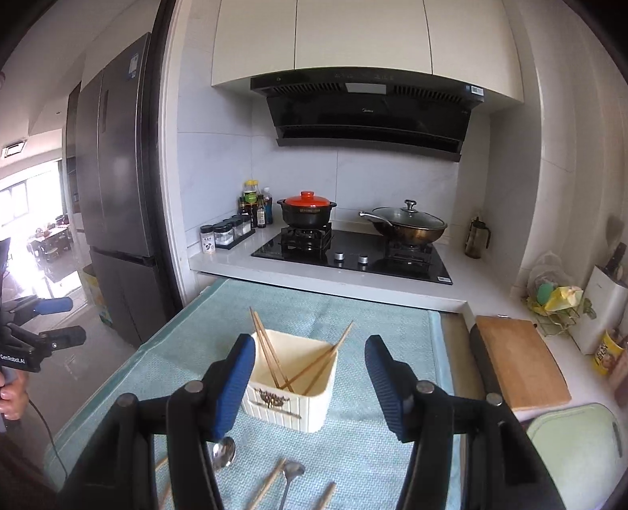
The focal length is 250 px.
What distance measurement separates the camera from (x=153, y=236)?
853 mm

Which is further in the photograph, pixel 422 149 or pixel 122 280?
pixel 122 280

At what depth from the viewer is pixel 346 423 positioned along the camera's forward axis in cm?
38.0

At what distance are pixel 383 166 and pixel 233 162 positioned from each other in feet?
2.46

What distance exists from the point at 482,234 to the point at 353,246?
25.02 inches

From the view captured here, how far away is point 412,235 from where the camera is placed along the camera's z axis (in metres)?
0.85

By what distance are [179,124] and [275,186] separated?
2.203 ft

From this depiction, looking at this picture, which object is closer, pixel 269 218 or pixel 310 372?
pixel 310 372

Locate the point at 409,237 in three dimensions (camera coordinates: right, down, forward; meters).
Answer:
(0.347, -0.068, 0.854)

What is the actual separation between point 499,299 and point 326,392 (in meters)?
0.72

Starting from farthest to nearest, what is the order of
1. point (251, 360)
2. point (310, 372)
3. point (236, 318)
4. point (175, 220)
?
point (175, 220) > point (236, 318) > point (310, 372) > point (251, 360)

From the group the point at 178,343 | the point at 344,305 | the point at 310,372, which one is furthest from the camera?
the point at 344,305

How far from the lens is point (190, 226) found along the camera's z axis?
35.78 inches

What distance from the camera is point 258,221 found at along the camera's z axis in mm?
1283

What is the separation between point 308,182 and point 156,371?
3.644 ft

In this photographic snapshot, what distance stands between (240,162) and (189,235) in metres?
0.51

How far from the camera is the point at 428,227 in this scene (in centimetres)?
83.1

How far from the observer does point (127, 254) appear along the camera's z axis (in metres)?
0.97

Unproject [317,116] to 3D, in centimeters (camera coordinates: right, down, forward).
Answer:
(1.8, -62.8, 98.8)

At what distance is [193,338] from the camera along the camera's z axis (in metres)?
0.58

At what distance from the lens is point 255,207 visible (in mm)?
1262

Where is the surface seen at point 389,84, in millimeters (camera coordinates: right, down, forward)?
(276, -631, 716)
